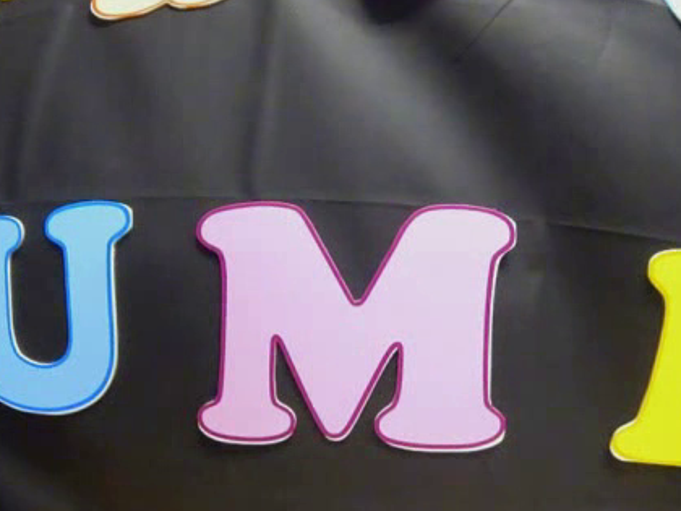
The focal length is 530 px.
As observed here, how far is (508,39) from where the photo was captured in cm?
58.2

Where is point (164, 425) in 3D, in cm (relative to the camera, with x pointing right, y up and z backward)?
(-21.7, -23.0, -57.7)

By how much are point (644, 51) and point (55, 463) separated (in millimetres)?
1029

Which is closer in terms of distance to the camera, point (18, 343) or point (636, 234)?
point (636, 234)

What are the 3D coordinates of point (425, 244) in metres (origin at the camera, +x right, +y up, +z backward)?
(0.093, 0.016, -0.566)

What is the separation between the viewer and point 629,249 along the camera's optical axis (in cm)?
53.6

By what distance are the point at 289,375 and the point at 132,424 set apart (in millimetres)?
224

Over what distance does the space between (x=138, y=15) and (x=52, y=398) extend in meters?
0.620

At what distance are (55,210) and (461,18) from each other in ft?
1.920

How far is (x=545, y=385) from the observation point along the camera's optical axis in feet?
1.752

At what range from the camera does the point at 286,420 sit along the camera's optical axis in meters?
0.553

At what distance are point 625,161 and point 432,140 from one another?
0.232m

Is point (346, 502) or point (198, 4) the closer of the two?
point (346, 502)

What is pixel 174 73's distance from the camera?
620 mm

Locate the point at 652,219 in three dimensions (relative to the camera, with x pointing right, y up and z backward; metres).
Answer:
(0.363, 0.066, -0.533)

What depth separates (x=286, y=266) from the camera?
0.570 m

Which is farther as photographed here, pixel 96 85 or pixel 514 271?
pixel 96 85

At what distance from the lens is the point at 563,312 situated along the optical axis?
54.4cm

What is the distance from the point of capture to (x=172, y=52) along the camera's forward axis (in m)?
0.625

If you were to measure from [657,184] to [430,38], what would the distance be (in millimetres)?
336

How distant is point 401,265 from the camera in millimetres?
563
